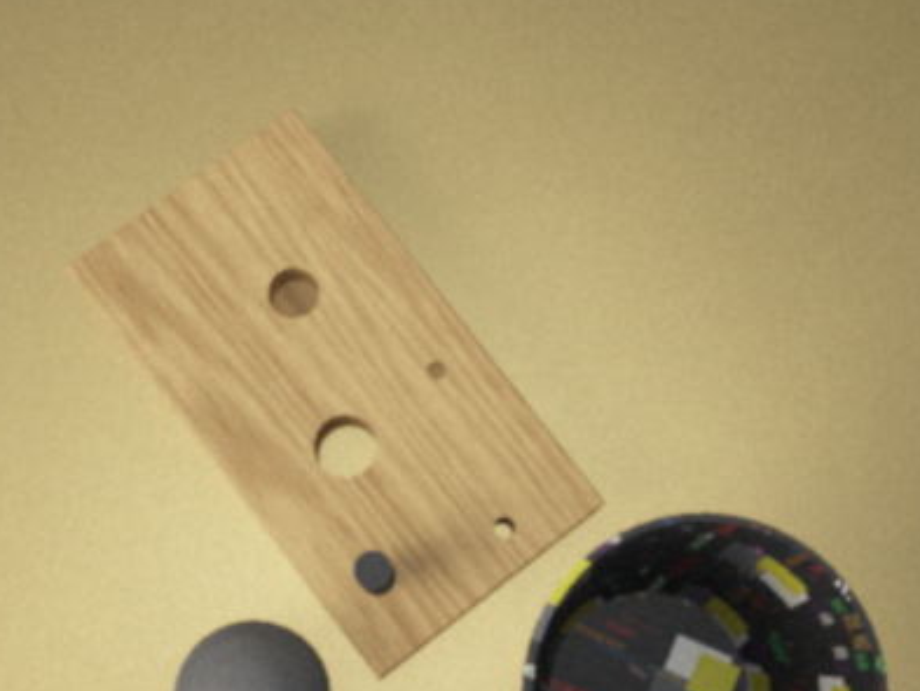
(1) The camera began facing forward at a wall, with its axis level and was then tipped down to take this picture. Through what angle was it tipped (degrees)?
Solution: 77
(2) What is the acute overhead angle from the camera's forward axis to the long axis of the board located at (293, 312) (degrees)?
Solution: 40
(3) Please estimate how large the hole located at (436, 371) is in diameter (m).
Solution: 0.005
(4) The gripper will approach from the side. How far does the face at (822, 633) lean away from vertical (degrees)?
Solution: 5
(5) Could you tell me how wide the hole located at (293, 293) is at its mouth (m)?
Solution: 0.014
